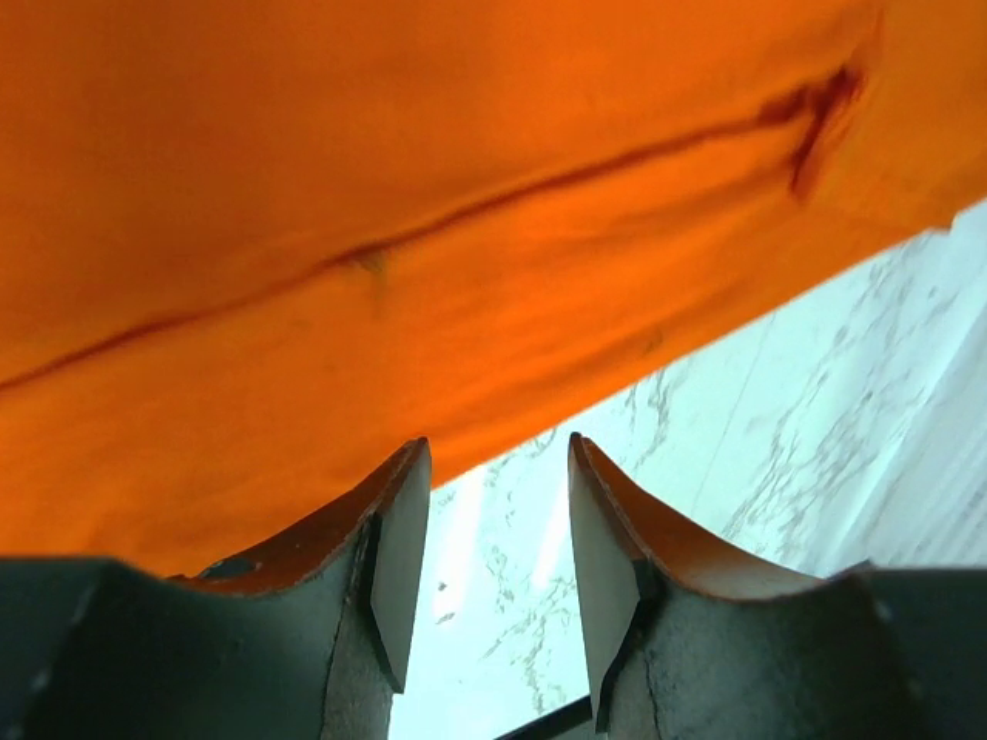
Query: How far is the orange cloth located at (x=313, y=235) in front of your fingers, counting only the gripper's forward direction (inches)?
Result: 2.1 inches
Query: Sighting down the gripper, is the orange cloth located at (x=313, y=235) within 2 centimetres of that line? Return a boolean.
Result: false
